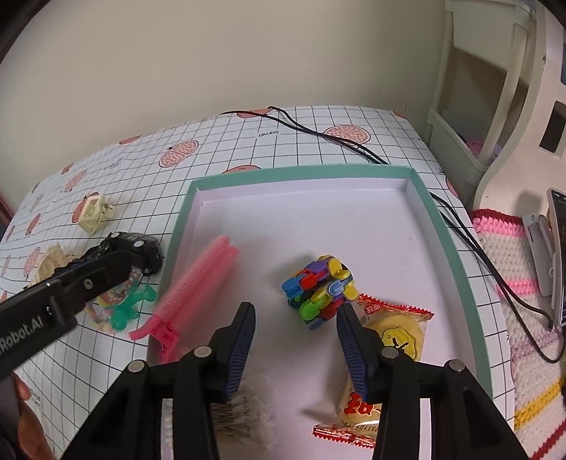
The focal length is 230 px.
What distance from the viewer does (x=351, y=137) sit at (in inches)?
11.68

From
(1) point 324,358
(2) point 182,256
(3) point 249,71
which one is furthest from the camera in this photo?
(3) point 249,71

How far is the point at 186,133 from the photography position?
1.186 ft

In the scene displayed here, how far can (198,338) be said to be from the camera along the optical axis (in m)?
0.151

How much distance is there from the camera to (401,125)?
0.320 m

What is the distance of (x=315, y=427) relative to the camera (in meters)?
0.094

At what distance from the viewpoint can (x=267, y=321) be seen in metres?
0.155

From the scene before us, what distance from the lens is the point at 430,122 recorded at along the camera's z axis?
0.374 m

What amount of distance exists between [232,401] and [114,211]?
289 millimetres

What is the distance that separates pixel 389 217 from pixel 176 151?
31.8 centimetres

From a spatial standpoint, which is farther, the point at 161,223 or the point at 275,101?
the point at 275,101

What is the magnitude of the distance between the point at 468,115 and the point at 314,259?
50.0 cm

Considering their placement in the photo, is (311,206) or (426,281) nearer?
(426,281)

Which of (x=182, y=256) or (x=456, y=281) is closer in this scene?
(x=456, y=281)

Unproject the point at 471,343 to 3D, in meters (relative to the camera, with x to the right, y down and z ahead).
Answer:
(0.133, 0.077, 0.107)

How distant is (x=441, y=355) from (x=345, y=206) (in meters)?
0.155

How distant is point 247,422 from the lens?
0.090 meters

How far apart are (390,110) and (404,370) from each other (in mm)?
432

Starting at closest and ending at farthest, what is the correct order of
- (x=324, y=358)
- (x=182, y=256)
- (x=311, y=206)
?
(x=324, y=358) → (x=182, y=256) → (x=311, y=206)

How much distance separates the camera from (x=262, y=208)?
0.221 meters

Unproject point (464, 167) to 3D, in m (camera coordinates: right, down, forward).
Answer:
(0.282, -0.105, 0.273)

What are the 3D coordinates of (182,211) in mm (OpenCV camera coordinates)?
(-91, -18, 197)

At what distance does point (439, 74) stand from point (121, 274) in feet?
1.765
